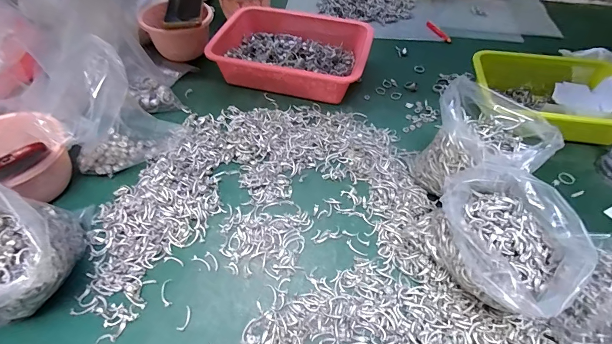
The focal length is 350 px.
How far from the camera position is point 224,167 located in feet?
1.867

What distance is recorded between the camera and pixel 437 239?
0.439 meters

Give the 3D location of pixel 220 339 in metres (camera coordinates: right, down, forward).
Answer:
(-0.098, 0.191, 0.393)

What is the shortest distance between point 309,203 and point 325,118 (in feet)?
0.638

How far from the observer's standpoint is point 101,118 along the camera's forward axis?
17.50 inches

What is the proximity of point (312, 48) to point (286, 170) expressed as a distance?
0.308 metres

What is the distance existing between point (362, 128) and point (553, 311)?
398 millimetres

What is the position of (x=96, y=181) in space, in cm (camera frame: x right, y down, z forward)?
(-33.3, 1.5, 54.7)

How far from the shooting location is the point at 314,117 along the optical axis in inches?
25.66

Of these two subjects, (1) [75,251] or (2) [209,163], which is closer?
(1) [75,251]

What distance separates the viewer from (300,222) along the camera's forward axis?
501mm

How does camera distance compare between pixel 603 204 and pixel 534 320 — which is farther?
pixel 603 204

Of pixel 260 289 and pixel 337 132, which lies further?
pixel 337 132

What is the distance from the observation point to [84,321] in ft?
1.306

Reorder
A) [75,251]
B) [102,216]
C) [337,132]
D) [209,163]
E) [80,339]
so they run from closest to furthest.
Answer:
[80,339]
[75,251]
[102,216]
[209,163]
[337,132]

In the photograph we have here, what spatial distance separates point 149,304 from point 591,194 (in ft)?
2.171

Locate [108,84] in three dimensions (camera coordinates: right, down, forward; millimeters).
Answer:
(-246, -110, 432)

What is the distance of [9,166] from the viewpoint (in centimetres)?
41.2

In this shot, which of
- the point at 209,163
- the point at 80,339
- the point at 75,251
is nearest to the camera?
the point at 80,339

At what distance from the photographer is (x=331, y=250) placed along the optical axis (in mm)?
474

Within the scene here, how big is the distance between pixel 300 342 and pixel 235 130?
0.369m

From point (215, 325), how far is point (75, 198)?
307mm

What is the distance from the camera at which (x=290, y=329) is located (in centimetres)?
39.5
